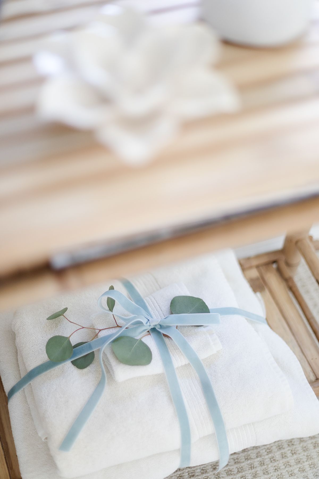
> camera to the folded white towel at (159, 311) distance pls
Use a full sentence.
The camera sees the folded white towel at (159, 311) at a depth of 80.7 cm.
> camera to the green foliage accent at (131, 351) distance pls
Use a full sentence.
The camera sees the green foliage accent at (131, 351) at a depth of 74.0 cm.
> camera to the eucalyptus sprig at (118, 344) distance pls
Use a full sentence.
The camera sees the eucalyptus sprig at (118, 344) at a depth of 73.9 cm.
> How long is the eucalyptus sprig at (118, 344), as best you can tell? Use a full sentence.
The real-world length of the eucalyptus sprig at (118, 344) comes to approximately 19.4 cm.
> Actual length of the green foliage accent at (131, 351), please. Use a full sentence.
The overall length of the green foliage accent at (131, 351) works out to 4.9 cm.
